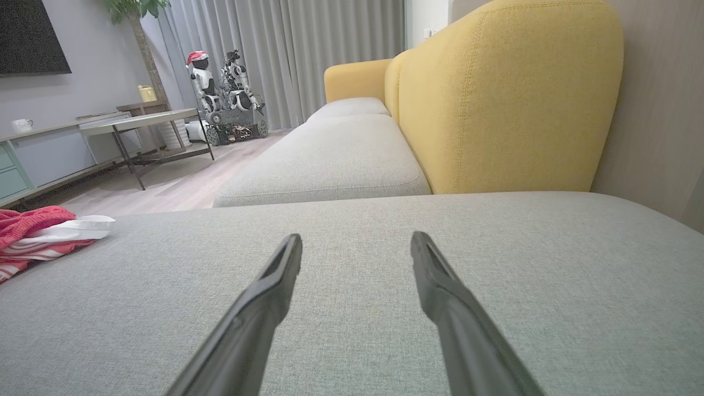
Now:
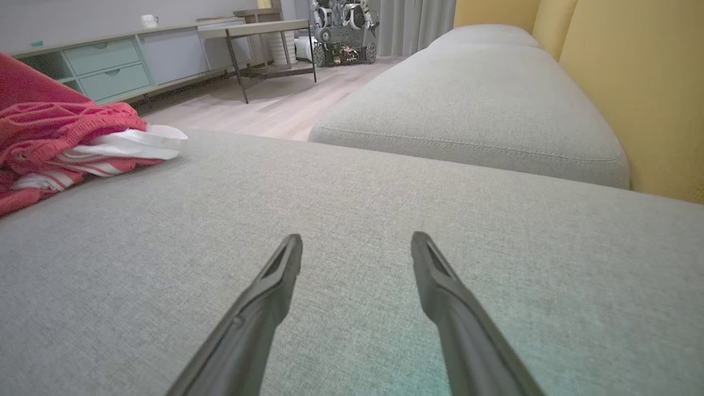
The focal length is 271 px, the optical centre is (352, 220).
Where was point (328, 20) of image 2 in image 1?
[216, 105]
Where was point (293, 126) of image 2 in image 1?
[197, 203]
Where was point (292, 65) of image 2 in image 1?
[187, 147]
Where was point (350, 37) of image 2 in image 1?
[240, 117]
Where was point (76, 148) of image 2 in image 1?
[21, 241]
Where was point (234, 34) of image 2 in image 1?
[122, 129]
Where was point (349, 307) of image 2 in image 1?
[244, 273]
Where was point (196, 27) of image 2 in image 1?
[77, 126]
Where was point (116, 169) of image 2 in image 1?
[58, 253]
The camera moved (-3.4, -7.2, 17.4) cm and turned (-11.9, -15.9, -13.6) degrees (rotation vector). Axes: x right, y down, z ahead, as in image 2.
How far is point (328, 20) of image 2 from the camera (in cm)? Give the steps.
Match in image 1: (216, 105)
Lens distortion: small
With the camera's turn undone = (216, 105) rotated by (11.9, 15.9, 13.6) degrees = (327, 23)
Disparity in y = 23 - 20 = 3 px, too small to triangulate
Depth by eye ≈ 307.9 cm
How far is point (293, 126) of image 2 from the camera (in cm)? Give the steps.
Match in image 1: (197, 203)
Lens distortion: small
With the camera's turn undone = (197, 203) rotated by (11.9, 15.9, 13.6) degrees = (294, 124)
Disparity in y = 124 - 126 = -2 px, too small to triangulate
Depth by eye ≈ 150.1 cm
